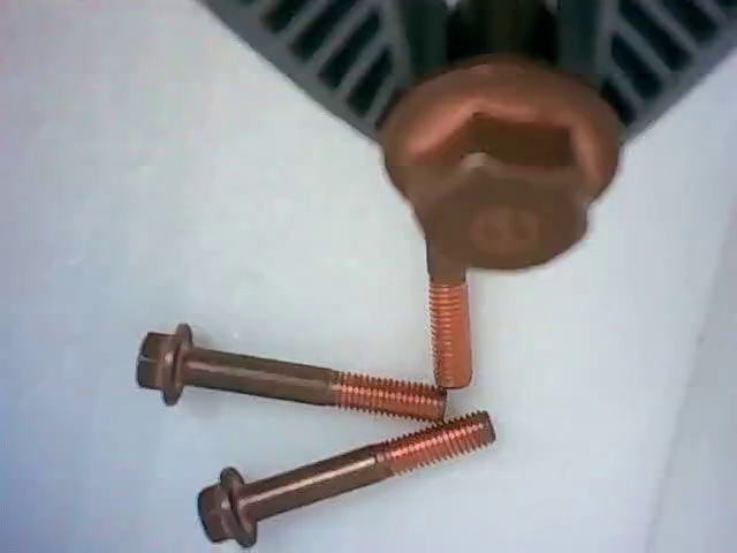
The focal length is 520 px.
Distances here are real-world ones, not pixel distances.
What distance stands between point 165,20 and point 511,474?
294 mm

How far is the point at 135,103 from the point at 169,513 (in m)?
0.205

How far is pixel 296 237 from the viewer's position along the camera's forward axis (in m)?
0.273

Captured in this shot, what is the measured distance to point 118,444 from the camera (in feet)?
0.830

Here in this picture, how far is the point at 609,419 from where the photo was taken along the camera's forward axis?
269 millimetres

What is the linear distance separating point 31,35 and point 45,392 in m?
0.183

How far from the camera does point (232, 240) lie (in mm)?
271

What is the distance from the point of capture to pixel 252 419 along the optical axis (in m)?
0.261

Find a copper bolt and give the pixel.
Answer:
[501, 173]

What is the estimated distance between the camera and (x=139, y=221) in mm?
268

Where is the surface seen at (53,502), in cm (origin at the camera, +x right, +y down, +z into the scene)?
(-14.3, 11.0, 24.8)

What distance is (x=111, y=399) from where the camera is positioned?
0.837 ft

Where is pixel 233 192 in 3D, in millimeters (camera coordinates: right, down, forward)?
(-64, -40, 273)

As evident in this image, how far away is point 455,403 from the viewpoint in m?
0.263

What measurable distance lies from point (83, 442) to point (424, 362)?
0.170 m
